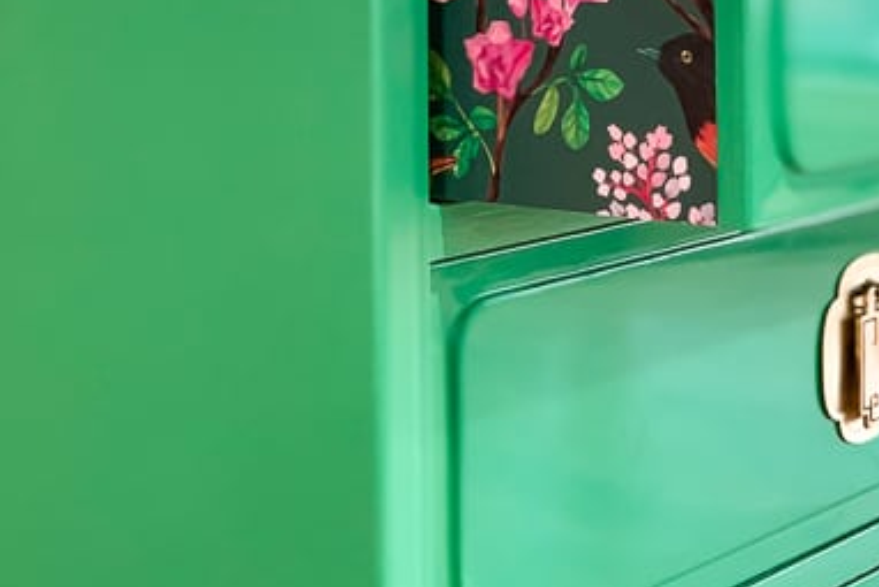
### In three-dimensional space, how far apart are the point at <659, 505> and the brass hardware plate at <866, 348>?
0.17 meters

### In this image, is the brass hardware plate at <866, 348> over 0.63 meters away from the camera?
yep

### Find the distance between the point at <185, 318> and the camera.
1.33 meters

